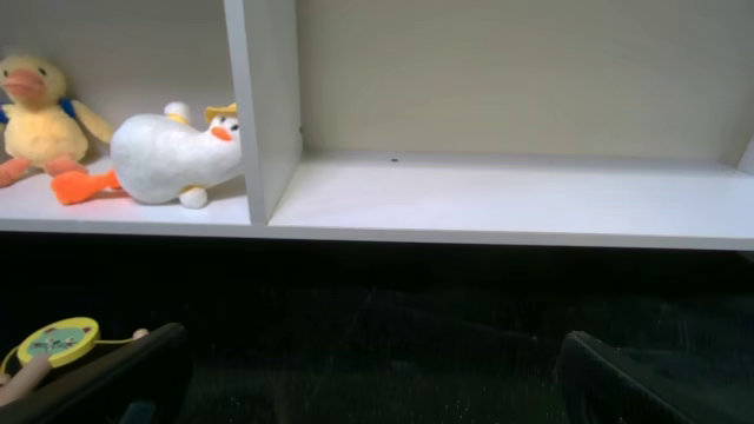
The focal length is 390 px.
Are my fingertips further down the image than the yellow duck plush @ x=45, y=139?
Yes.
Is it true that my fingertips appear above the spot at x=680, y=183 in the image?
No.
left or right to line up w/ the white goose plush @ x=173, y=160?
Left.
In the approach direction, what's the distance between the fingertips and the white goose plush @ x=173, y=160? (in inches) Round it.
9 in.
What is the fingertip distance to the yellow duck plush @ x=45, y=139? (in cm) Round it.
43 cm.
